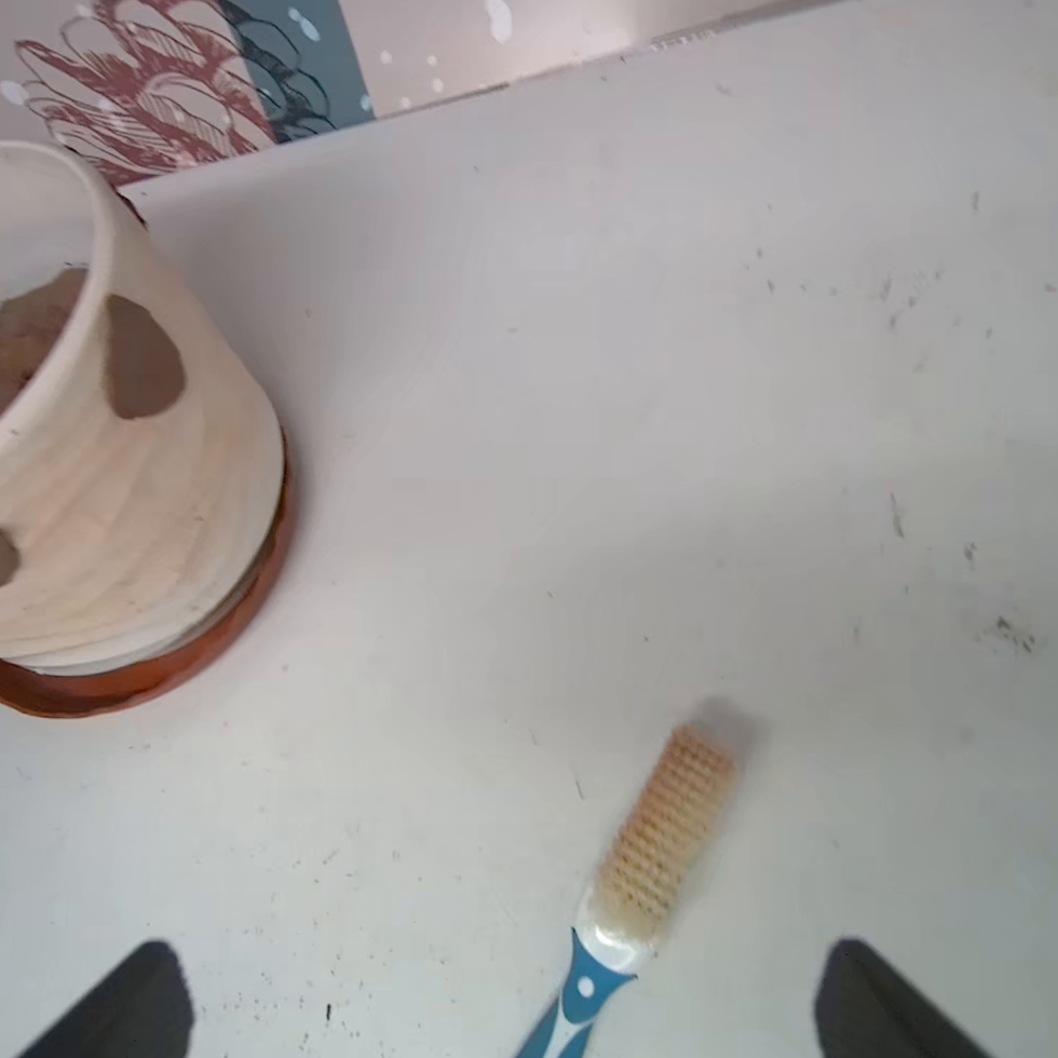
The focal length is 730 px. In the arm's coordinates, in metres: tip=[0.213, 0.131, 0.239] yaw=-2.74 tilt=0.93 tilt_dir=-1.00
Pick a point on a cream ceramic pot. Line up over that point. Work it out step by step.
Cream ceramic pot: at (81, 538)
Spot straight below the gripper: (623, 955)
Gap right in the picture ≈ -0.202 m
Gap up in the picture ≈ 0.139 m
Picture right, in the arm's axes = (cos(yaw), sin(yaw)) = (cos(-2.74), sin(-2.74)) = (-0.920, -0.391)
Picture up, in the arm's axes = (-sin(yaw), cos(yaw)) = (0.391, -0.920)
Move = gap right · picture right + gap up · picture up = -0.202 · (-0.920, -0.391) + 0.139 · (0.391, -0.920) = (0.240, -0.049) m
Target = tip + move = (0.213, 0.131) + (0.240, -0.049) = (0.453, 0.082) m
Length of the move = √(0.240² + (-0.049)²) = 0.245 m
Already lined up (within 0.02 m)? 0.245 ≥ 0.02, so no
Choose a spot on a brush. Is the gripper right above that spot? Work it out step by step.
Brush: at (628, 903)
Spot straight below the gripper: (623, 955)
Gap right in the picture ≈ 0.004 m
Gap up in the picture ≈ 0.017 m
Picture right, in the arm's axes = (cos(yaw), sin(yaw)) = (cos(-2.74), sin(-2.74)) = (-0.920, -0.391)
Picture up, in the arm's axes = (-sin(yaw), cos(yaw)) = (0.391, -0.920)
Move = gap right · picture right + gap up · picture up = 0.004 · (-0.920, -0.391) + 0.017 · (0.391, -0.920) = (0.003, -0.017) m
Target = tip + move = (0.213, 0.131) + (0.003, -0.017) = (0.216, 0.114) m
Length of the move = √(0.003² + (-0.017)²) = 0.017 m
Lined up (within 0.02 m)? 0.017 < 0.02, so yes
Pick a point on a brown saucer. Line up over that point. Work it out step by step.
Brown saucer: at (45, 695)
Spot straight below the gripper: (623, 955)
Gap right in the picture ≈ -0.310 m
Gap up in the picture ≈ 0.115 m
Picture right, in the arm's axes = (cos(yaw), sin(yaw)) = (cos(-2.74), sin(-2.74)) = (-0.920, -0.391)
Picture up, in the arm's axes = (-sin(yaw), cos(yaw)) = (0.391, -0.920)
Move = gap right · picture right + gap up · picture up = -0.310 · (-0.920, -0.391) + 0.115 · (0.391, -0.920) = (0.330, 0.015) m
Target = tip + move = (0.213, 0.131) + (0.330, 0.015) = (0.543, 0.146) m
Length of the move = √(0.330² + 0.015²) = 0.330 m
Already lined up (within 0.02 m)? 0.330 ≥ 0.02, so no
